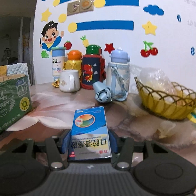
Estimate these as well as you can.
| the table at x=143, y=125 vs the spot at x=144, y=166 closest | The spot at x=144, y=166. |
| additional distance the spot at x=118, y=56 beyond the blue medicine box at x=90, y=132 | 27.0 cm. |
| viewer distance to the spot at x=182, y=141 | 19.2 cm. |
| which nearer the spot at x=122, y=84 vs the spot at x=9, y=129 | The spot at x=9, y=129. |
| camera depth of the spot at x=39, y=90 | 47.1 cm. |
| the spot at x=171, y=73 z-depth | 41.4 cm. |
